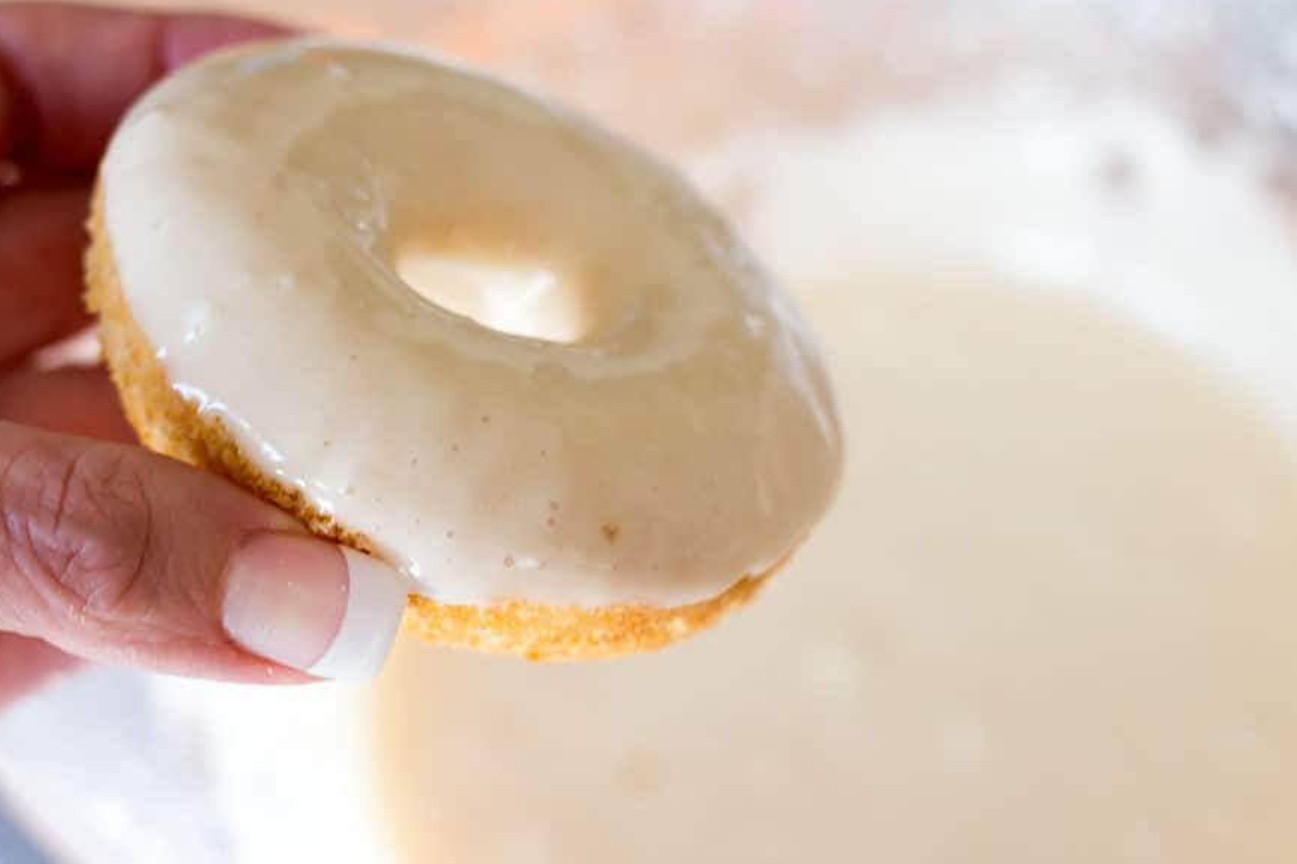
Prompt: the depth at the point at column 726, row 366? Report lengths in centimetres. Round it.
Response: 23 centimetres, roughly.

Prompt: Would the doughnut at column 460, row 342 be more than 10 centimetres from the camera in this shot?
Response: yes

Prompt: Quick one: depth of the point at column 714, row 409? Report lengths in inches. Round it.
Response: It's about 9 inches away.

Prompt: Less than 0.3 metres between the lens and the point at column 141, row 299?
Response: yes

